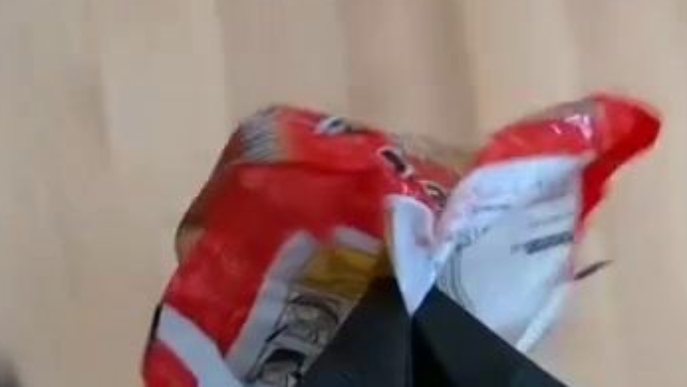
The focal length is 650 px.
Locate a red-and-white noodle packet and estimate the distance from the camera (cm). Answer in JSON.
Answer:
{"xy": [372, 257], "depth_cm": 10.5}

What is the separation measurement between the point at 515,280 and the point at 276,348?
43 millimetres

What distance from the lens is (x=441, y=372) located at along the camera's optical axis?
3.01 inches

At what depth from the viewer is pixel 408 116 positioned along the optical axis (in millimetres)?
242

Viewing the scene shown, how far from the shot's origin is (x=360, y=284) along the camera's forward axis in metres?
0.106

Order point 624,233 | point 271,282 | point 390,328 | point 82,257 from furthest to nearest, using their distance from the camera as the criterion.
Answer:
1. point 624,233
2. point 82,257
3. point 271,282
4. point 390,328

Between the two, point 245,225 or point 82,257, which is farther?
point 82,257

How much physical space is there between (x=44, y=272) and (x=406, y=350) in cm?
18.4

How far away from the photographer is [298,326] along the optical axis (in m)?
0.109

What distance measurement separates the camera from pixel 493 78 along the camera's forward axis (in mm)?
246

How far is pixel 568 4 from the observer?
25.2cm

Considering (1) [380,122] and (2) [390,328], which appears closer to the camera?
(2) [390,328]

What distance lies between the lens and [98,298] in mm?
225

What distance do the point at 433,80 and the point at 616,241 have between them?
9.3cm

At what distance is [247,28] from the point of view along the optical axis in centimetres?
23.9

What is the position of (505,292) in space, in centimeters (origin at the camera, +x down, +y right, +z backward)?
(1.7, 2.9, -11.4)

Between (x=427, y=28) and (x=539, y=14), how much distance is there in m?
0.045

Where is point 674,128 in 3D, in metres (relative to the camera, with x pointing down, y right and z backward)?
(-0.026, 0.130, -0.252)
